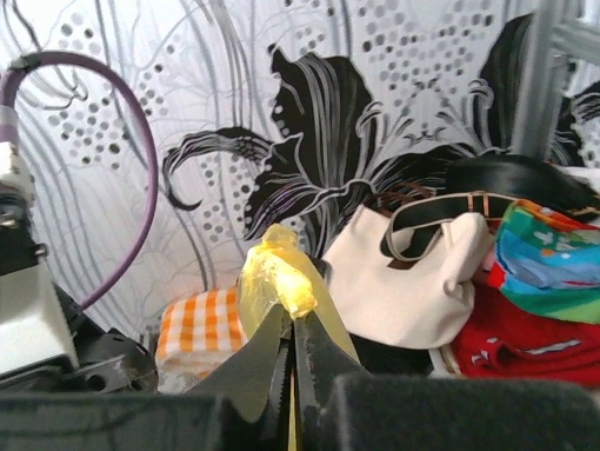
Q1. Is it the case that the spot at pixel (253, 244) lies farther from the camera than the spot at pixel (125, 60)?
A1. yes

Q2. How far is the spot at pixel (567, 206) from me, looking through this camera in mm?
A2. 641 millimetres

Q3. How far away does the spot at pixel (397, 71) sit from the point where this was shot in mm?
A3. 707 millimetres

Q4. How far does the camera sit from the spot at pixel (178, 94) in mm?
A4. 658 millimetres

